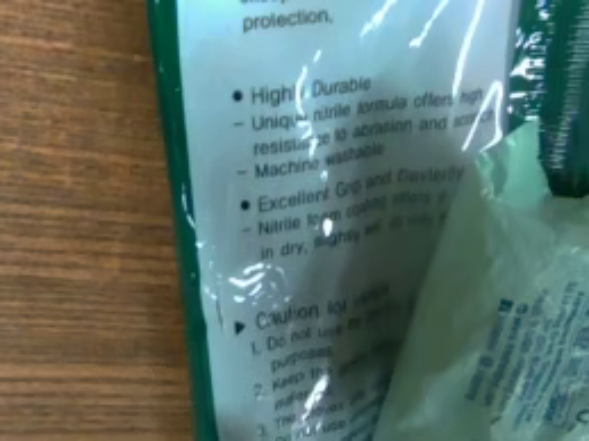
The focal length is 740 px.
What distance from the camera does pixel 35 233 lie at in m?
0.108

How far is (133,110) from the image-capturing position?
0.355 ft

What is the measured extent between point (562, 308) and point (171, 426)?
6.6 centimetres

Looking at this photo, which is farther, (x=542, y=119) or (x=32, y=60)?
(x=542, y=119)

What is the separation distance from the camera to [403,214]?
4.68 inches

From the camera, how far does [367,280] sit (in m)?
0.120

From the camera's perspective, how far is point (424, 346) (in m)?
0.116

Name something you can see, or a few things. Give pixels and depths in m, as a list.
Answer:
- package (380, 160): 0.115 m

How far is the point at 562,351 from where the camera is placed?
112mm

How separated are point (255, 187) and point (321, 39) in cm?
2.3

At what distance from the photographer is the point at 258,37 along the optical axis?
10.3 cm

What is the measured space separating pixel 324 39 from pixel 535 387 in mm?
60

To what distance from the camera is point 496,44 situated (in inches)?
4.61

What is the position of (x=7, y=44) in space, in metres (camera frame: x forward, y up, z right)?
(0.099, 0.024, -0.040)

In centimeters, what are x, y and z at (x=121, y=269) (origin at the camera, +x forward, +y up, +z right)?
(11.5, -0.8, -2.7)
